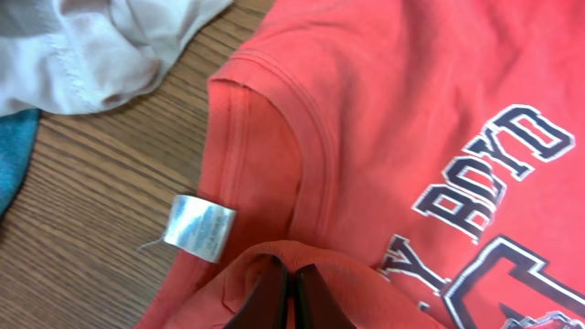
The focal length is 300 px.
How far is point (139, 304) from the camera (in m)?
0.177
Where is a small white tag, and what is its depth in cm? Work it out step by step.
Pixel: (199, 219)
Opposite edges: (169, 218), (226, 237)
Size in pixels = sqrt((226 - 169)^2 + (237 - 218)^2) = 60 px
True size: about 3.6 cm
Depth = focal length * true size / size in pixels = 300 * 3.6 / 60 = 18.0 cm
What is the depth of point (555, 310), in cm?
16.9
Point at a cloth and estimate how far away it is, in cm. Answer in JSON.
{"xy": [92, 50], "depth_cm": 12.8}
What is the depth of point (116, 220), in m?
0.179
